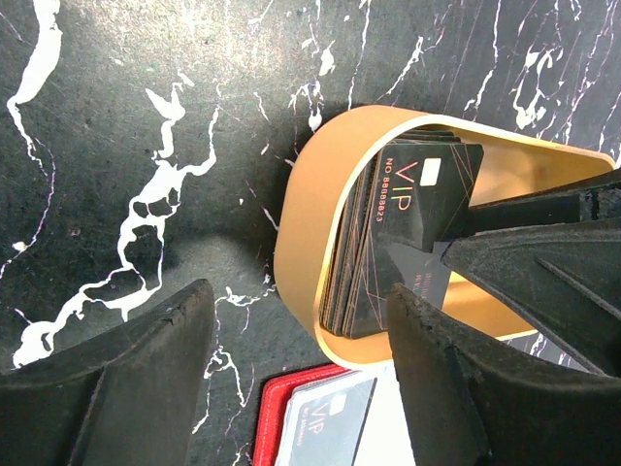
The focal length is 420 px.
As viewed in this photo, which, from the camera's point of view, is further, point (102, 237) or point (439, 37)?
point (439, 37)

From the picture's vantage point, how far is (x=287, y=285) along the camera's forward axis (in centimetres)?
16.3

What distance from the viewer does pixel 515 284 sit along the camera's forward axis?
17.1 centimetres

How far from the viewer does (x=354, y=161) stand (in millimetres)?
132

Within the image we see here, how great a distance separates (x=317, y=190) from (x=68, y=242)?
84 millimetres

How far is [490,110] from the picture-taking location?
0.215 meters

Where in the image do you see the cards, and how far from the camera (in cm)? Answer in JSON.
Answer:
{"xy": [405, 223], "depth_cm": 17.1}

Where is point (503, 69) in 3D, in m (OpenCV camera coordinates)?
(0.096, -0.081, 0.210)

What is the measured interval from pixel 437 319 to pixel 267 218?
0.292 feet

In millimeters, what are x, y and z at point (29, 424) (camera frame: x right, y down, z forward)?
(-35, 24, 51)

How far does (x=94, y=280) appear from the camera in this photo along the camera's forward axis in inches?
5.74

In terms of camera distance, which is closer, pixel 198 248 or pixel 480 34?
pixel 198 248

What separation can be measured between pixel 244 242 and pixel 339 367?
0.096 meters

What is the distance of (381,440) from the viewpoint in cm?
26.4

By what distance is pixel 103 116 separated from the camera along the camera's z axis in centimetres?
12.9

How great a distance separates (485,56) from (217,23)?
0.432 ft

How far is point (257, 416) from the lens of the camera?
0.212m

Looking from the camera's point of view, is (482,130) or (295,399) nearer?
(482,130)
